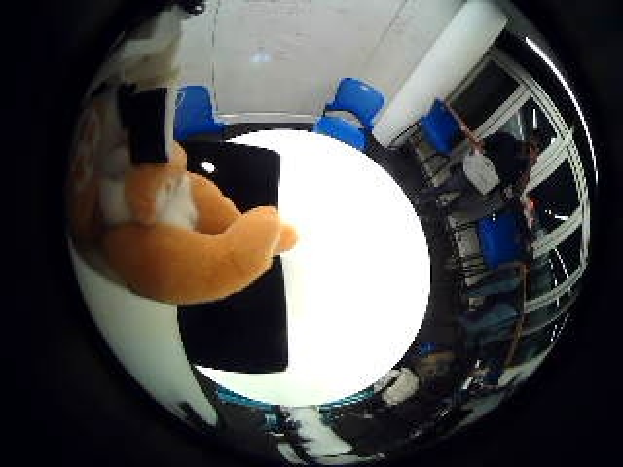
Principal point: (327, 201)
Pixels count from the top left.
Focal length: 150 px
how much farther the spot at [304, 71] is than the spot at [357, 277] (inches): 30
camera range to the spot at [444, 137] (inches): 44
far object the spot at [248, 106] vs the spot at [222, 187]: spot at [248, 106]
depth to the spot at [374, 69] (inches): 50
the spot at [314, 259] observed depth (inches): 17
